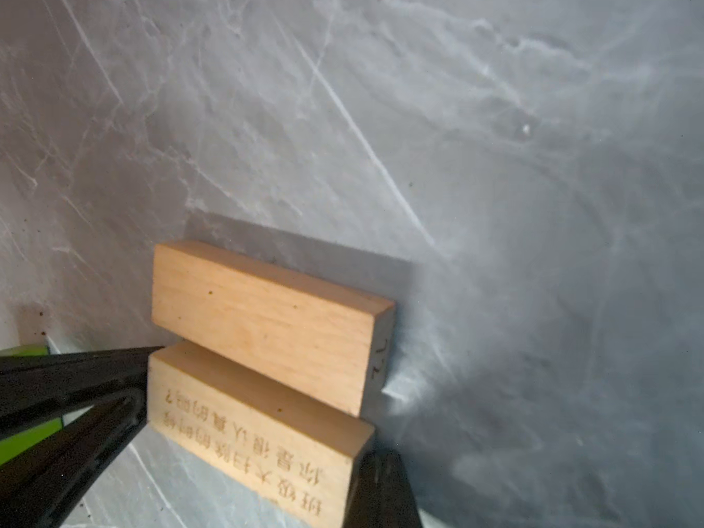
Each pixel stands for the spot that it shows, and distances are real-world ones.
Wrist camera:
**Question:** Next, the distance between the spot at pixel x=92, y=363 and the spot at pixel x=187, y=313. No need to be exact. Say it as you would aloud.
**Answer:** thirty-two millimetres

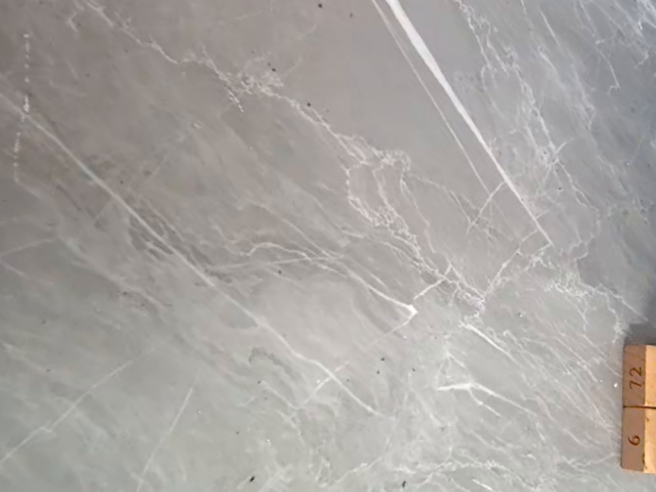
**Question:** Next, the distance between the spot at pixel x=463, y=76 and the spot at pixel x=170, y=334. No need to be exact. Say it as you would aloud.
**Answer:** one hundred forty-two millimetres

